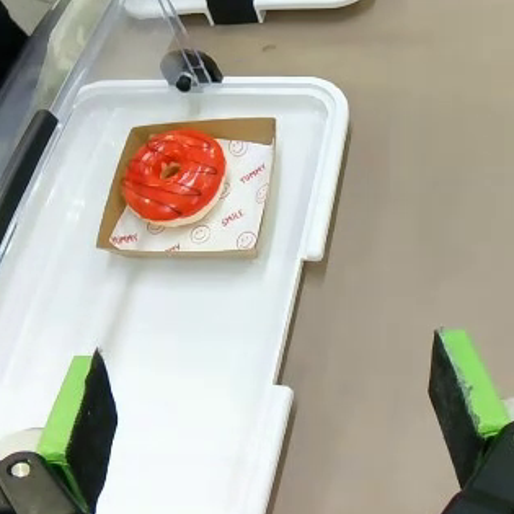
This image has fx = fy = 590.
- Does the red-iced donut at (x=175, y=175) fit in 0.14m of space side to side? Return a boolean.
= True
- What's the 3D distance the red-iced donut at (x=175, y=175) to the white display tray at (x=188, y=330) in metres? Round it. Digits only.
= 0.13
